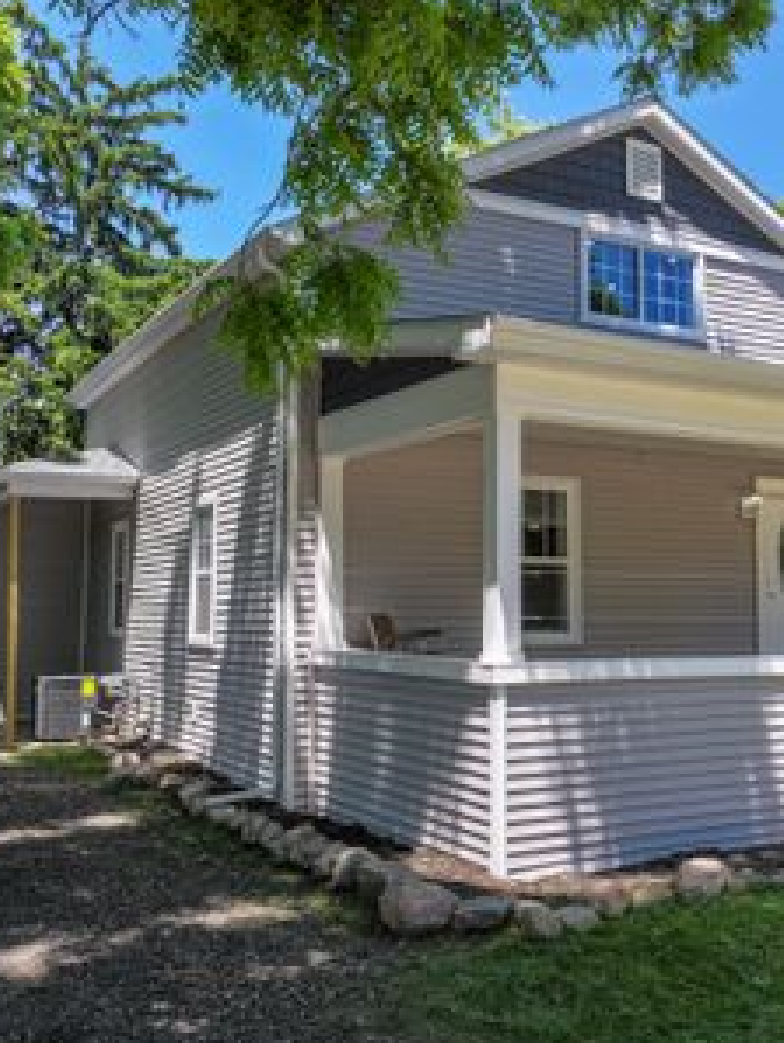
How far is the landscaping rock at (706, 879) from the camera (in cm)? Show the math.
Edge pixels: (674, 877), (732, 877)
Physical span ~ 33.5 cm
Span in the image = 732 - 674 = 58 px
Focal length ~ 1070 px
Distance from the camera = focal length * physical span / span in the image = 1070 * 33.5 / 58 = 618.0 cm
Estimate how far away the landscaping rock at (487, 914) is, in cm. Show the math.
Edge pixels: (453, 916), (514, 911)
Physical span ~ 31.9 cm
Span in the image = sqrt((514 - 453)**2 + (916 - 911)**2) = 61 px
Distance from the camera = focal length * physical span / span in the image = 1070 * 31.9 / 61 = 559.6 cm
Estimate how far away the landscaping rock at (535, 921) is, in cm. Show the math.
Edge pixels: (513, 919), (561, 919)
Physical span ~ 24.6 cm
Span in the image = 561 - 513 = 48 px
Distance from the camera = focal length * physical span / span in the image = 1070 * 24.6 / 48 = 548.4 cm
